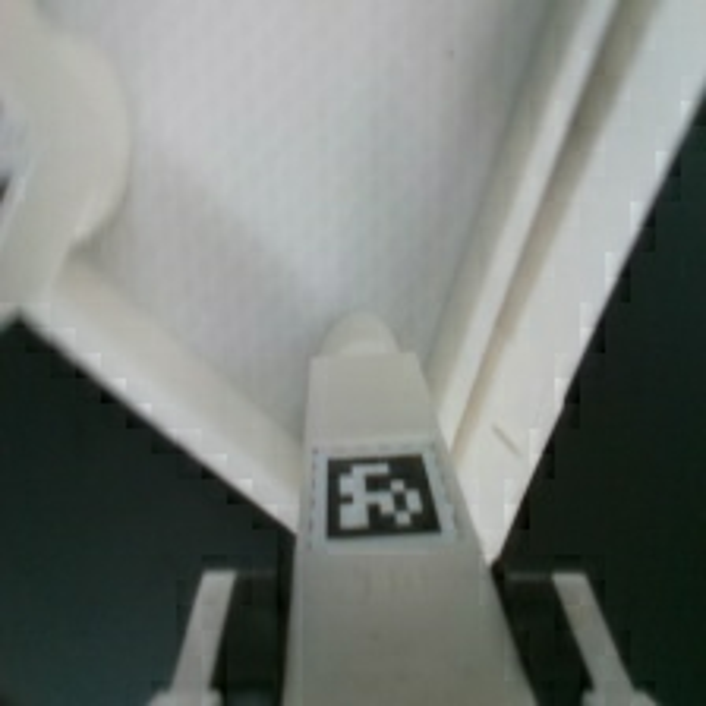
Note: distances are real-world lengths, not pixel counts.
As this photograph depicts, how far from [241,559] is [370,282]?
0.247 ft

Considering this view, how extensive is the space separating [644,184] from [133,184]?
0.514ft

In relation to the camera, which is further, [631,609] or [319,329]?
[631,609]

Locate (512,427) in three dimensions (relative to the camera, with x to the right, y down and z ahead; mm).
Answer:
(47, 14, 153)

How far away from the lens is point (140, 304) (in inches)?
6.61

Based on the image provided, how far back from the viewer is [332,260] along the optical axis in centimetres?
17.0

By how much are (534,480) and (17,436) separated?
185mm

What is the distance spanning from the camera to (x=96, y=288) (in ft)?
0.52

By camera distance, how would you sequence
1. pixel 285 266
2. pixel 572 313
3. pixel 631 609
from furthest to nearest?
pixel 631 609 → pixel 285 266 → pixel 572 313

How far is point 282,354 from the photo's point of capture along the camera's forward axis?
0.17 metres

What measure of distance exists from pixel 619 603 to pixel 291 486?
5.28 inches

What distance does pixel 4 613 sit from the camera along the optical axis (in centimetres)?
18.1

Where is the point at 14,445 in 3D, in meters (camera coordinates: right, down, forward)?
(-0.119, 0.019, 0.173)

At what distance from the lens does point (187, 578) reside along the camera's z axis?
0.18 metres

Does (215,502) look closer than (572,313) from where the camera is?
No

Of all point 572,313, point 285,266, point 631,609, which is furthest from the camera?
point 631,609

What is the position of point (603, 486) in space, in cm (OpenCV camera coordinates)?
(9.3, 3.0, 19.0)

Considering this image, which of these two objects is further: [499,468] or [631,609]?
[631,609]

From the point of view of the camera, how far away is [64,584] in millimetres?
181

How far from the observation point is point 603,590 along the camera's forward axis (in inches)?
7.69

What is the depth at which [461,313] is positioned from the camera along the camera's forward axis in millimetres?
162

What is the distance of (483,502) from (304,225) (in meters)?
0.08

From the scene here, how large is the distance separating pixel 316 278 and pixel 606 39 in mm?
97
